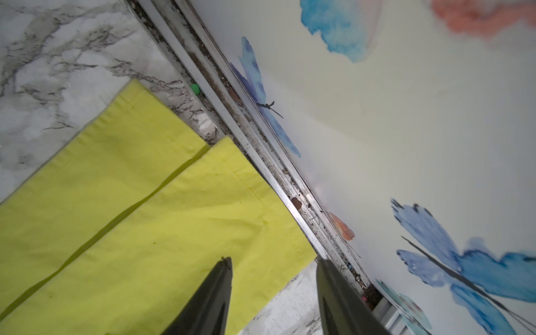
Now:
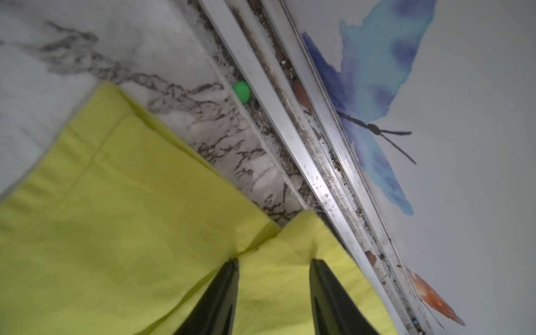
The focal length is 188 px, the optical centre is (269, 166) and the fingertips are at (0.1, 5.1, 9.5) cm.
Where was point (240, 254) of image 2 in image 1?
[193, 161]
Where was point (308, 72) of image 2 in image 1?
[237, 83]
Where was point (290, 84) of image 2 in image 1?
[227, 89]
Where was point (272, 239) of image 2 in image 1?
[207, 152]
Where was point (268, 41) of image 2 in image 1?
[213, 67]
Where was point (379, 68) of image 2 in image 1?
[254, 73]
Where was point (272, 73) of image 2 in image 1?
[215, 83]
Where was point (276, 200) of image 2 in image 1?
[212, 136]
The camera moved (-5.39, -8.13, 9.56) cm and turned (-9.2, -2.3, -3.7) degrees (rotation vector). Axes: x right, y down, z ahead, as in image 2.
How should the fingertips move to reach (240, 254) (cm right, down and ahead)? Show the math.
Match in image 1: (193, 161)
Lens distortion: small
With the camera's turn undone = (193, 161) rotated by (9.2, 2.3, 3.7) degrees = (202, 126)
Parallax in y = 126 - 254 = -128 px
Pixels from centre = 126 - 166 = -40 px
Depth = (focal length * move down - pixels from centre * move ahead) / parallax = (188 * (-8.13) - (-40) * 9.56) / (-128) = (-1528.44 - (-382.4)) / (-128) = -1146.04 / (-128) = 9.0 cm
Right of the camera ~ -1.4 cm
Down from the camera ~ 3.9 cm
Offset = (right, down, depth) - fingertips = (-1.4, 3.9, 9.0) - (0.1, 5.1, 9.5) = (-1.5, -1.2, -0.5) cm
Between the fingers? maybe
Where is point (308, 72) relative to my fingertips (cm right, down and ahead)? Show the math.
Match in image 1: (237, 83)
Lens distortion: small
With the camera's turn undone = (237, 83) rotated by (9.2, 2.3, 3.7) degrees = (249, 43)
Parallax in x = 249 - 308 = -59 px
Pixels from centre = 249 - 269 = -20 px
Depth = (focal length * move right - pixels from centre * move ahead) / parallax = (188 * (-5.39) - (-20) * 9.56) / (-59) = (-1013.32 - (-191.2)) / (-59) = -822.12 / (-59) = 13.9 cm
Right of the camera ~ 2.9 cm
Down from the camera ~ -6.5 cm
Offset = (right, down, depth) - fingertips = (2.9, -6.5, 13.9) - (0.1, 5.1, 9.5) = (2.8, -11.6, 4.4) cm
Between the fingers? no
